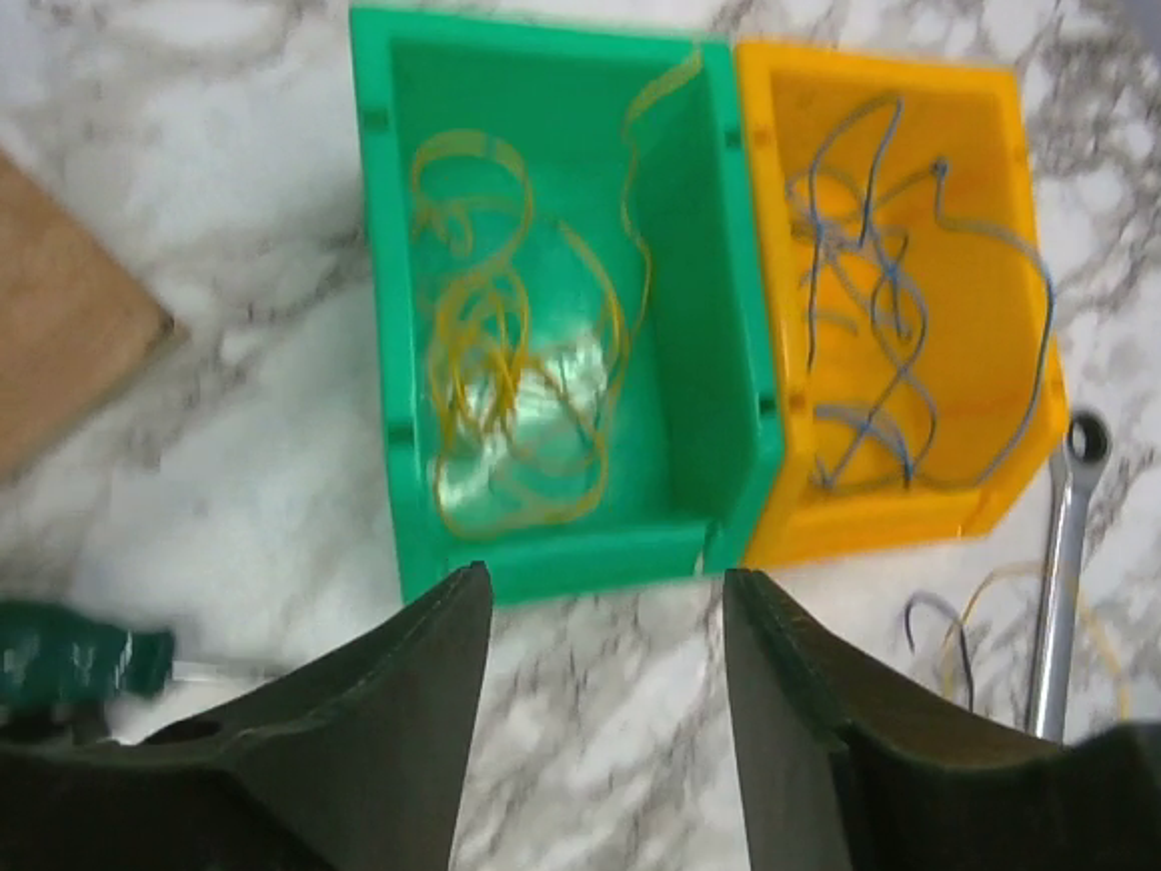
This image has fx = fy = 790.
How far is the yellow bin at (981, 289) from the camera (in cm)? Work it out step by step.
Real size ≈ 17.8 cm
Edge pixels: (899, 62), (907, 543)
Size in the image = √((907 - 899)² + (543 - 62)²) = 481 px
Distance = focal length · real size / size in the image = 790 · 17.8 / 481 = 29.2 cm
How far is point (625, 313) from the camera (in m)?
0.31
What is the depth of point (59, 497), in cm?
25.4
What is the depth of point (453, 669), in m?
0.11
